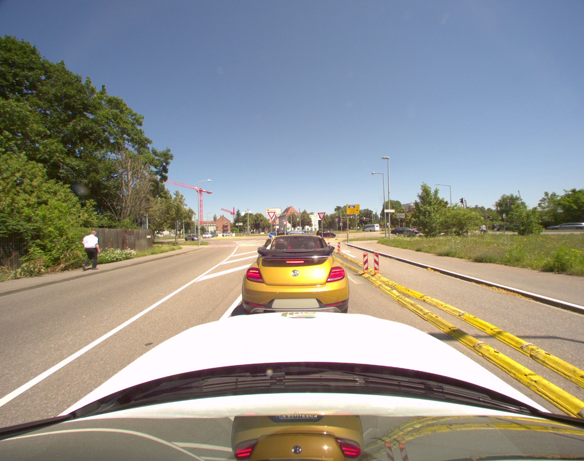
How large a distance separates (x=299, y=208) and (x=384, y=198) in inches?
1801

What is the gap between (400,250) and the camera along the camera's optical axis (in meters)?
14.0

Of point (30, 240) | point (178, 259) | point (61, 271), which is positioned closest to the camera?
point (30, 240)

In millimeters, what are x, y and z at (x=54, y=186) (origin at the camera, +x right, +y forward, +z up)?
(-13575, 12266, 2338)

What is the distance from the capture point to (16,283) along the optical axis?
744cm

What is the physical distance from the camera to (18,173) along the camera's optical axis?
456 inches

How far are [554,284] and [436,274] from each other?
2532 mm

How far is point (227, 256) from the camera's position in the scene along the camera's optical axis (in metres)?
14.5

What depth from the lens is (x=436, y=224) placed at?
22.8 m

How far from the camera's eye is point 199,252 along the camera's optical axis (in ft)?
63.6

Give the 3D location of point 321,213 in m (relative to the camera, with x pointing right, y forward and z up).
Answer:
(2.49, 21.63, 1.52)

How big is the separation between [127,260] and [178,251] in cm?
581

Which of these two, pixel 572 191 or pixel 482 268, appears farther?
pixel 572 191

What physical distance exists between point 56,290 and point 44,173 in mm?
9136

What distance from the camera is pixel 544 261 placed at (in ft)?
21.7

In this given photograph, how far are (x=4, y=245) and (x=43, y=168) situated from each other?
525 centimetres

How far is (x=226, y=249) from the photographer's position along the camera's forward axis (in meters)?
20.0

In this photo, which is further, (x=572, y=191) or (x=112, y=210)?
(x=572, y=191)

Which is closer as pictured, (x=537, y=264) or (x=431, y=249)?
(x=537, y=264)

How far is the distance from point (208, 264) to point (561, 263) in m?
12.8

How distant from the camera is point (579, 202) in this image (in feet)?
135

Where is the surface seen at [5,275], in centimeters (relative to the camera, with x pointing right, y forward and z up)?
(-1067, 802, -166)

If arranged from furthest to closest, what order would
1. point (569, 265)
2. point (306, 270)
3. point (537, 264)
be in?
point (537, 264) → point (569, 265) → point (306, 270)
